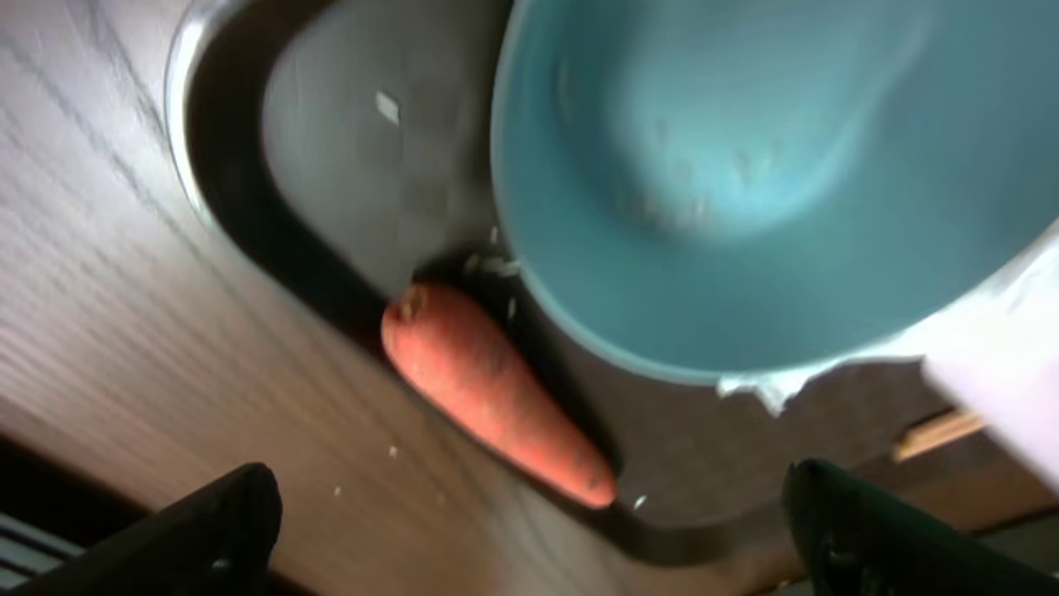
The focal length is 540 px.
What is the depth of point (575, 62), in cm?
12.3
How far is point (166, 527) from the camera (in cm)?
6.8
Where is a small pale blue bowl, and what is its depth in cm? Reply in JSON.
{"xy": [778, 159], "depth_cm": 14.3}
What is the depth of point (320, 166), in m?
0.137
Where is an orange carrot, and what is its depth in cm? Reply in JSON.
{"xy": [450, 350], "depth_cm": 14.5}
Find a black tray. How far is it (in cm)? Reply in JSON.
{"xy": [381, 217], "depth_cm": 14.7}
